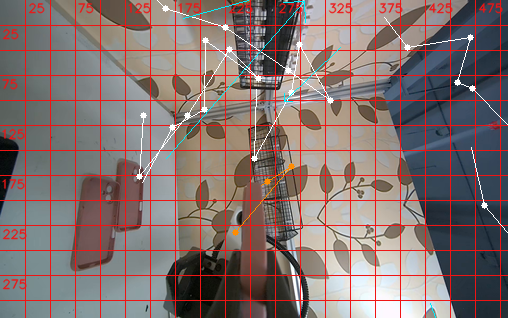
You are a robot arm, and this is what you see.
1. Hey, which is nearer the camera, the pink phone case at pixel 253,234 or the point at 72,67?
the pink phone case at pixel 253,234
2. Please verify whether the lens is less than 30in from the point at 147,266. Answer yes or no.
yes
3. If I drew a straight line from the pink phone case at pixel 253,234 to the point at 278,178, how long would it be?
around 24.5in
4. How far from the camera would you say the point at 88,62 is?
around 14.6in
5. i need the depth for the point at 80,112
around 13.3in
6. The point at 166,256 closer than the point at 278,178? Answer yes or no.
yes
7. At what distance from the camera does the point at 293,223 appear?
around 26.9in
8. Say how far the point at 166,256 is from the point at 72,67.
around 19.5in
